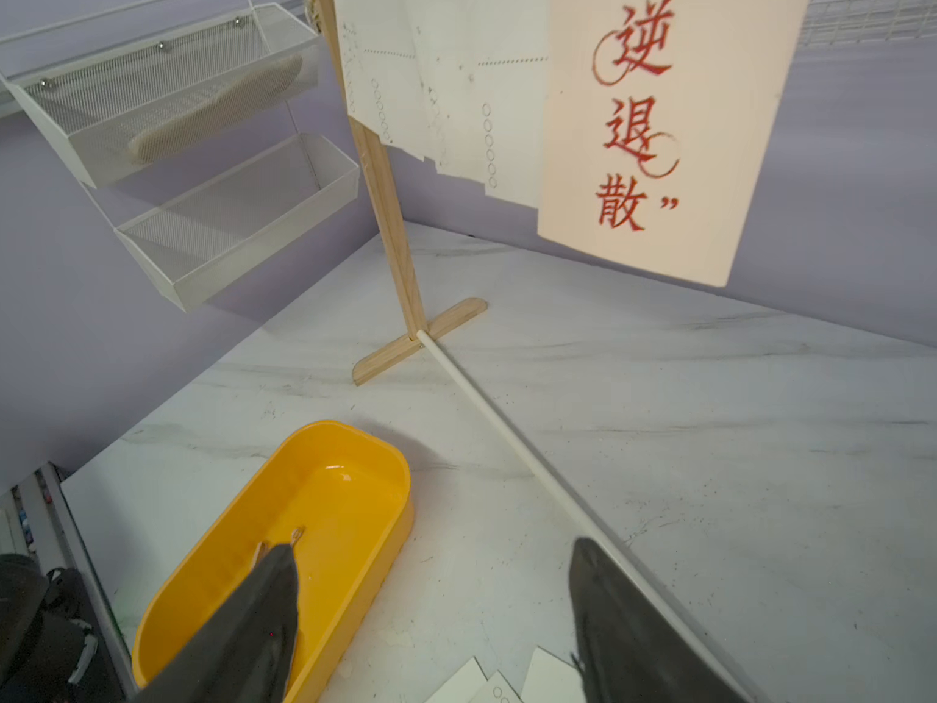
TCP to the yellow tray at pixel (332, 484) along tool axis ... 28.2 centimeters
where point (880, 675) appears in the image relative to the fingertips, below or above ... below
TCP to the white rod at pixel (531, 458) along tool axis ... 27.0 centimeters
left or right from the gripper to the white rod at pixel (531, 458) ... right
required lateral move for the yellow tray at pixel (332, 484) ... left
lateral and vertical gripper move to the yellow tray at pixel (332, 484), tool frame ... 11.3 centimeters left, 26.9 centimeters down
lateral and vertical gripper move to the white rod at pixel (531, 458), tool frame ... 10.5 centimeters right, 21.9 centimeters down
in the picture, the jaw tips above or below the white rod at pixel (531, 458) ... below
